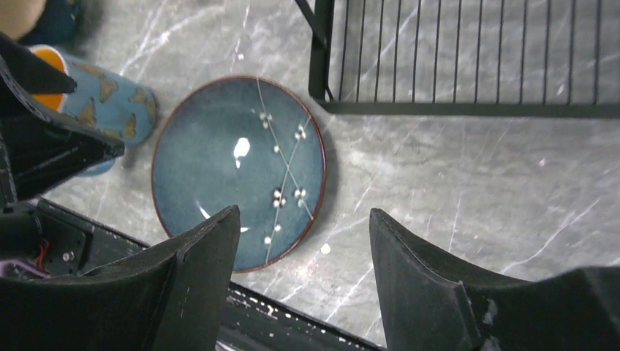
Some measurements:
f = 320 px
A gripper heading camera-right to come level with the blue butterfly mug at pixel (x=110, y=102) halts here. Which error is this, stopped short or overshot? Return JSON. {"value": "overshot"}
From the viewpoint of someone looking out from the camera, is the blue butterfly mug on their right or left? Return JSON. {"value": "left"}
